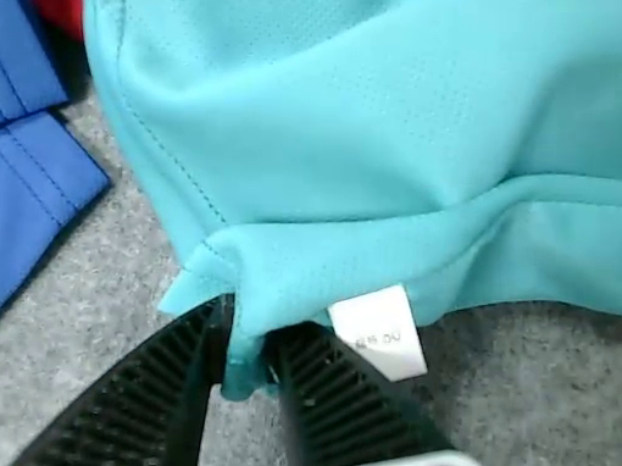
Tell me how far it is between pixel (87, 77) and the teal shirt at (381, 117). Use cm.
9.2 cm
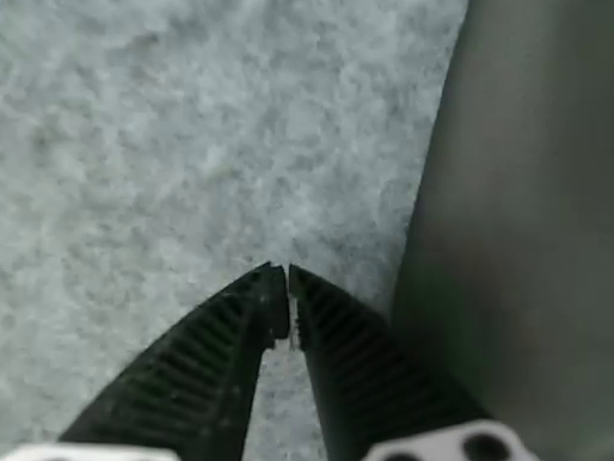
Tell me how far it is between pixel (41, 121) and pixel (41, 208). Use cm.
2.0 cm
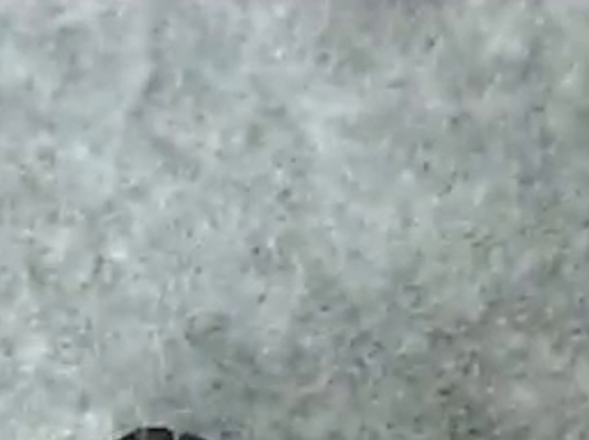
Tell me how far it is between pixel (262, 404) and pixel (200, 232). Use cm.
2.2 cm
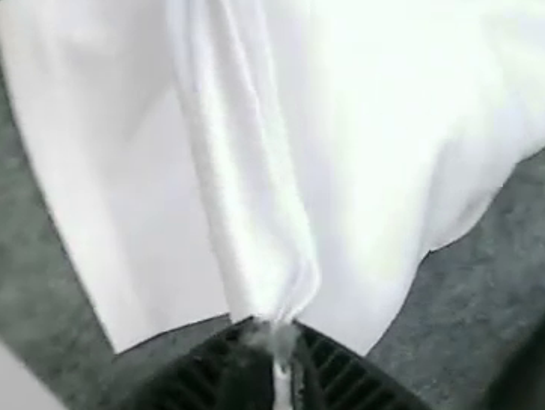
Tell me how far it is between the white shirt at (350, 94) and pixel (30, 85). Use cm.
9.3 cm
